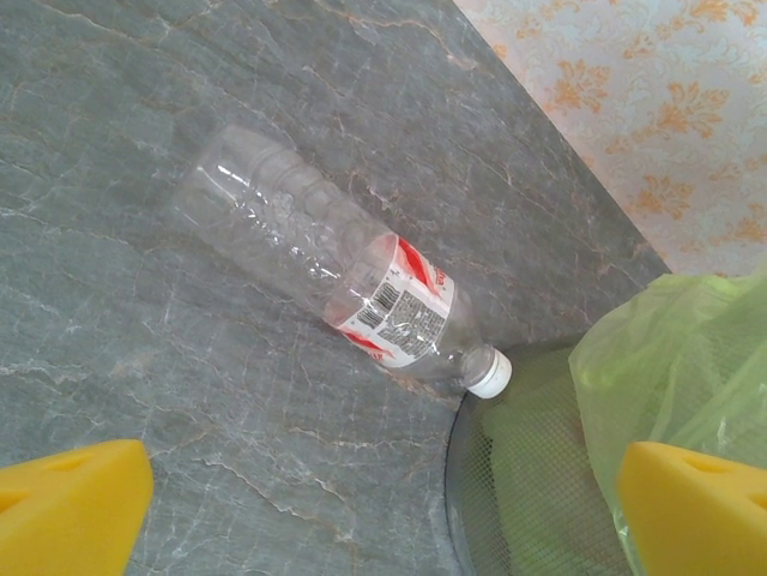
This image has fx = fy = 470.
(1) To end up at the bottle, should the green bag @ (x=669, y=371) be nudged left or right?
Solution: left
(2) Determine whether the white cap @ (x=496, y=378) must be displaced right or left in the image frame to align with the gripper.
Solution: left
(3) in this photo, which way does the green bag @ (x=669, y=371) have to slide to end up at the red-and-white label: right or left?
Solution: left
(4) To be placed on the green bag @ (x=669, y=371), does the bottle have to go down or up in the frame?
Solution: down
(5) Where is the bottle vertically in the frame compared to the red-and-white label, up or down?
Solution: up
